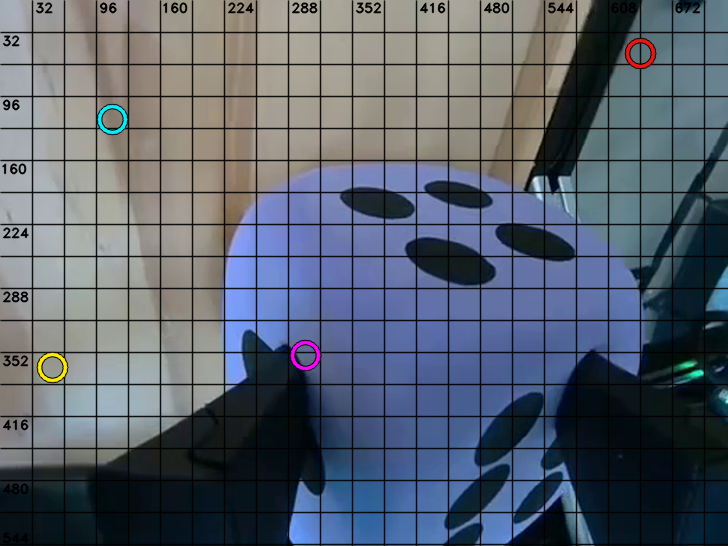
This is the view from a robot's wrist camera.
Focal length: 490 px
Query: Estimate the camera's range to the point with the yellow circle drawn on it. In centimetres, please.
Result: 12.9 centimetres
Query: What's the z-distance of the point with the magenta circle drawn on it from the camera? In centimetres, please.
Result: 8.4 centimetres
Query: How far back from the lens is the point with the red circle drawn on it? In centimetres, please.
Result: 58.3 centimetres
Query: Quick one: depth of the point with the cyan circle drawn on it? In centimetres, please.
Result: 9.9 centimetres
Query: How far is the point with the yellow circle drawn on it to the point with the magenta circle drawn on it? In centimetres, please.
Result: 8.4 centimetres
